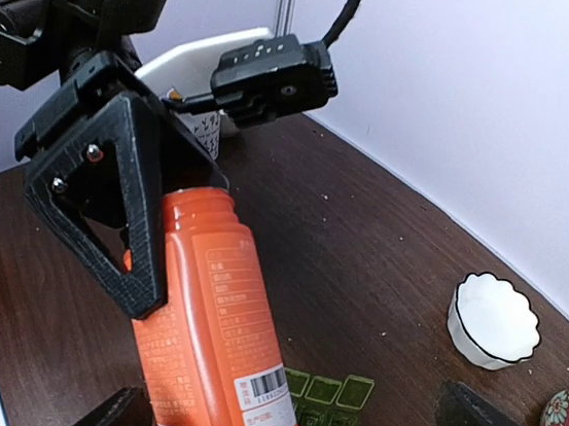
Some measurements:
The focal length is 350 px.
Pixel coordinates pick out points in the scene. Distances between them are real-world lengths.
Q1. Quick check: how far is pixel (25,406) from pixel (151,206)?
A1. 320 mm

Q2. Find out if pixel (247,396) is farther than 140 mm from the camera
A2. no

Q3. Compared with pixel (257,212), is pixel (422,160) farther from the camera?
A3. yes

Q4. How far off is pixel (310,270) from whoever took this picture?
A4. 445 mm

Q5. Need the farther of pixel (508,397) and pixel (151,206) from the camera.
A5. pixel (508,397)

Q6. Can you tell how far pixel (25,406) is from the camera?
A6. 244 mm

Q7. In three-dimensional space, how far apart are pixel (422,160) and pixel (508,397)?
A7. 444 mm

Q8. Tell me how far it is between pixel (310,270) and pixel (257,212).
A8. 125 mm

